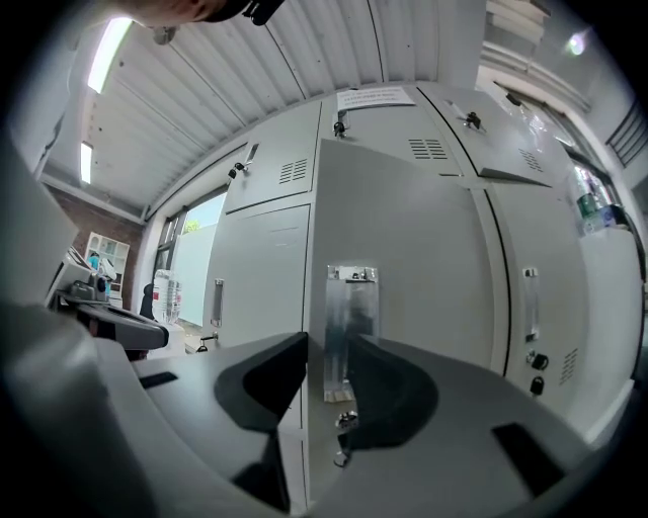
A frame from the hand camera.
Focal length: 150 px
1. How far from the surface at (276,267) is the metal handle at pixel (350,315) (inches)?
Roughly 7.3 inches.
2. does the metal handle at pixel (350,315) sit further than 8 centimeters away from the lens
yep
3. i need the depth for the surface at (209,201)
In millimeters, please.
It's roughly 1941 millimeters from the lens.
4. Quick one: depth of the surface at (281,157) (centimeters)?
It's about 34.7 centimeters away.
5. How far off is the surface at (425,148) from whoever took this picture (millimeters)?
That's 228 millimeters.
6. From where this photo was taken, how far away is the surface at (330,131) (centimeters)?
Approximately 31.8 centimeters.
